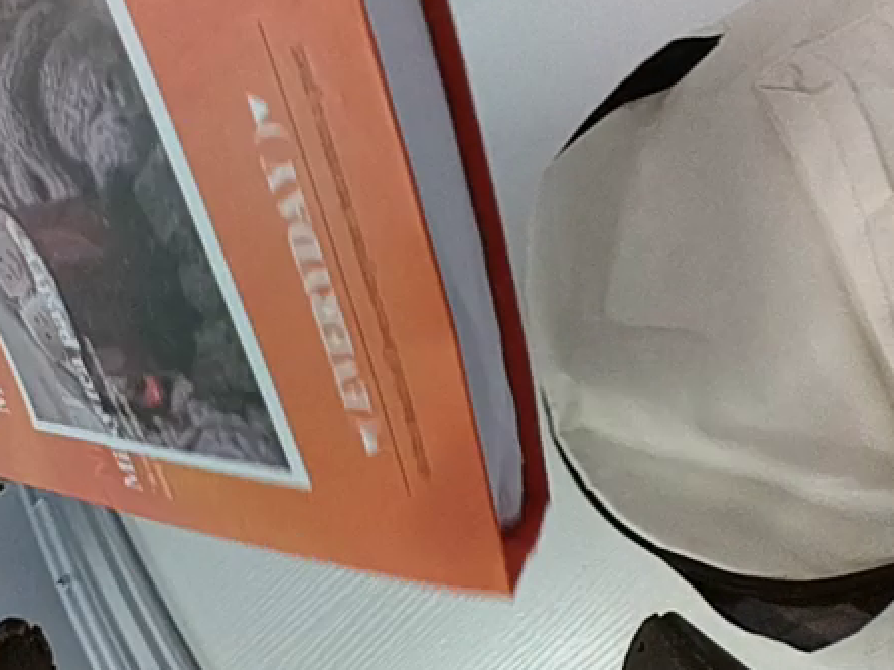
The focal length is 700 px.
**Is it true that the book is anywhere but the left half of the image?**
No.

**With the gripper at the image centre, which of its sides is less likely to bump the book, left or right?**
Right.

